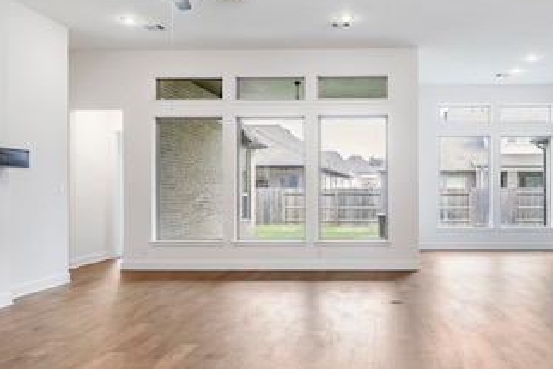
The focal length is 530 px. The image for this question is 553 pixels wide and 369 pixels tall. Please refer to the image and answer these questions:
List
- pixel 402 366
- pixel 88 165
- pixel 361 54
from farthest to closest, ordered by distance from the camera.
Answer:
pixel 88 165 → pixel 361 54 → pixel 402 366

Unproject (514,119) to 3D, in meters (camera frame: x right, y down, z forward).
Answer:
(4.88, -1.34, 10.29)

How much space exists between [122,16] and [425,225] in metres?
6.78

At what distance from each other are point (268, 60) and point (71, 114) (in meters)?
3.40

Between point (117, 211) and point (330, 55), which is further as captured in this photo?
point (117, 211)

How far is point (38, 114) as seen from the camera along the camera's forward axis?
6965 millimetres

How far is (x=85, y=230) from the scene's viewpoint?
963cm

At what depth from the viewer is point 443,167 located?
10543 mm

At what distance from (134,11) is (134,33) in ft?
3.27

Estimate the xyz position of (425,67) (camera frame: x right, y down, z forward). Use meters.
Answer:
(2.62, -2.04, 9.00)

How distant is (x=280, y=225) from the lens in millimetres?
8296

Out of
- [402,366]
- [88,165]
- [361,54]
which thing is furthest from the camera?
[88,165]

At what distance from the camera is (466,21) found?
6.48m

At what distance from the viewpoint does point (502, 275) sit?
719 centimetres

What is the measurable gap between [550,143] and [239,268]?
22.1 ft

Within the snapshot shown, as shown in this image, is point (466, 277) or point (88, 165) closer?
point (466, 277)

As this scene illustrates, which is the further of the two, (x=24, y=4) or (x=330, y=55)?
(x=330, y=55)

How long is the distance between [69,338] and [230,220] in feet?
12.6

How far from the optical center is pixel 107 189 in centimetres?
1031

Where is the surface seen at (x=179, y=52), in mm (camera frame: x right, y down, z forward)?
(-1435, -2037, 8462)

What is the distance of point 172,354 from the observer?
411 cm

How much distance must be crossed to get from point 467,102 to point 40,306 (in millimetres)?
8223

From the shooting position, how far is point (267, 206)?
27.5 feet
